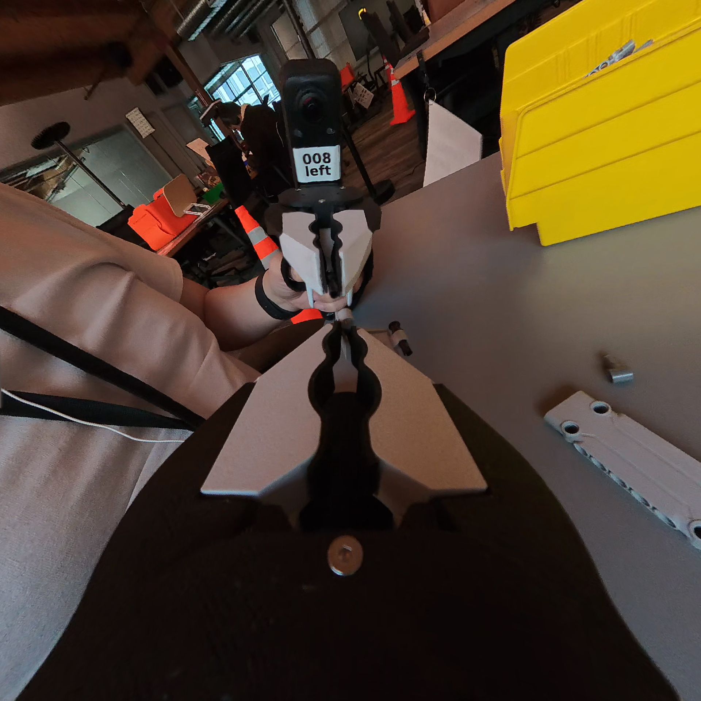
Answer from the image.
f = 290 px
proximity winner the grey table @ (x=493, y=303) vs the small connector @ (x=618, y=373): the small connector
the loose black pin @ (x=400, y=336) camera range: 0.24 meters
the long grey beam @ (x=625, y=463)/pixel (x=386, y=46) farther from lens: pixel (x=386, y=46)
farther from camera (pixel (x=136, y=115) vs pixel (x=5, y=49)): pixel (x=136, y=115)
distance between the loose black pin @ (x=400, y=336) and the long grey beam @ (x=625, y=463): 0.15 meters
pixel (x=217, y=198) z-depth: 2.87 meters
